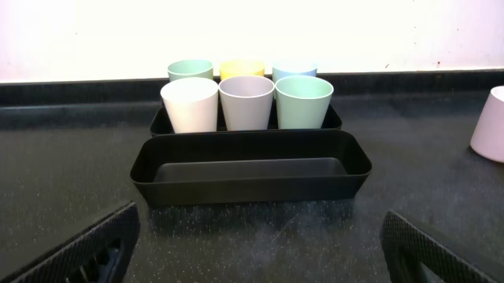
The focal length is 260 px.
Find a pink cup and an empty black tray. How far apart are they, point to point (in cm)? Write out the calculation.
Pink cup: at (491, 122), depth ≈ 33.4 cm
Empty black tray: at (252, 189), depth ≈ 27.1 cm
Difference across the image ≈ 32.7 cm
Depth difference = 33.4 - 27.1 = 6.3 cm
Distance = √(difference across the image² + depth difference²) = √(32.7² + 6.3²) = 33.3 cm
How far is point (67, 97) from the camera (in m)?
0.461
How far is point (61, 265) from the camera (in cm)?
6.1
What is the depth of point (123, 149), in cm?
37.1
